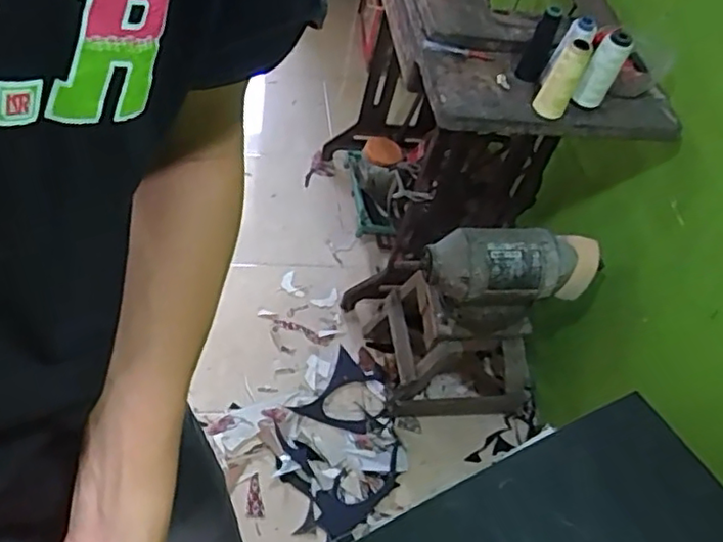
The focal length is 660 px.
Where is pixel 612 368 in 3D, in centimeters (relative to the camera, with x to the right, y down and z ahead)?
(47.3, 18.5, 127.9)

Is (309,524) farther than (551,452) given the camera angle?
Yes

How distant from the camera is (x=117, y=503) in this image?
36.8 cm

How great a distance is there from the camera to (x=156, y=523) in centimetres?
37.3

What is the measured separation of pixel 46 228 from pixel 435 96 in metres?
0.779

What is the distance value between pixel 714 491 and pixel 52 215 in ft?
2.111

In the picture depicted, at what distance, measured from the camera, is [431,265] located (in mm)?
1104

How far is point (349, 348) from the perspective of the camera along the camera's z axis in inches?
59.43

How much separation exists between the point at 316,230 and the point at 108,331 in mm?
1342

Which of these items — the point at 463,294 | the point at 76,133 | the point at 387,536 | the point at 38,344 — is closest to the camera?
the point at 76,133

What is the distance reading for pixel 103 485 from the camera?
37.2cm

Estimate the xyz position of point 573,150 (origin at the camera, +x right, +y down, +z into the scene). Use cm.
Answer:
(44.2, -25.2, 140.6)

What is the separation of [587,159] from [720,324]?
43.7cm

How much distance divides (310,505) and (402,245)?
1.830ft

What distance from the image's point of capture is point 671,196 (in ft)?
3.653

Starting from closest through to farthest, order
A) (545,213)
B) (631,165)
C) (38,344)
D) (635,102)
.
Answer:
1. (38,344)
2. (635,102)
3. (631,165)
4. (545,213)

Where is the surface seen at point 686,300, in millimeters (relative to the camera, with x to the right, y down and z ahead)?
(534, 48, 1118)

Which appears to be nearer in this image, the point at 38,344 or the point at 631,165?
the point at 38,344

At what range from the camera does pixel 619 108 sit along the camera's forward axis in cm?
99.0

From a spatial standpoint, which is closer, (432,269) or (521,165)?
(432,269)

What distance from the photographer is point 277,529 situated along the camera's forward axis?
1220mm

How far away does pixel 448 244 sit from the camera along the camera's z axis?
43.20 inches

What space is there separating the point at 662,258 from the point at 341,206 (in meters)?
0.848
